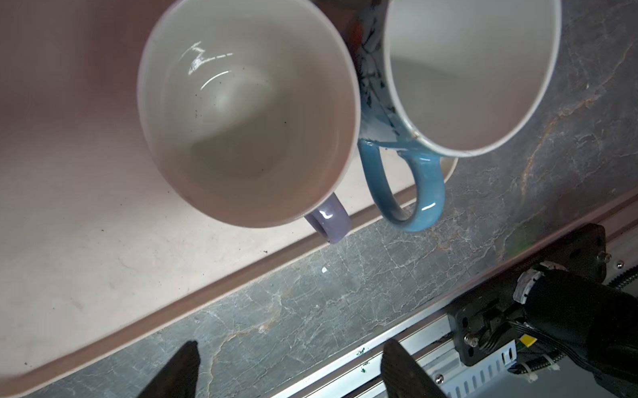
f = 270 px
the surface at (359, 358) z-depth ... 25.7cm
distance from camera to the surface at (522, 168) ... 28.7cm
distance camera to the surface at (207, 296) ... 18.8cm
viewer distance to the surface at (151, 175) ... 16.7cm
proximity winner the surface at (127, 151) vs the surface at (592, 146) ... The surface at (127, 151)
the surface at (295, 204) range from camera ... 12.5cm
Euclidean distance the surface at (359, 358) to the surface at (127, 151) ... 25.0cm
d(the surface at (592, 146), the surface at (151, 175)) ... 42.1cm
